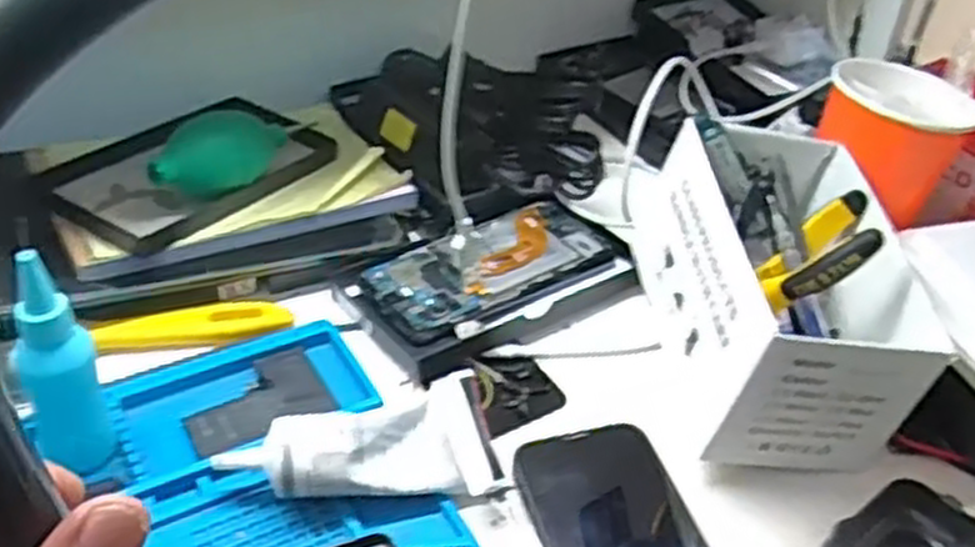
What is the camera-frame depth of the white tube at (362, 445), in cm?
46.8
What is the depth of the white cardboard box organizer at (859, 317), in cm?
53.1
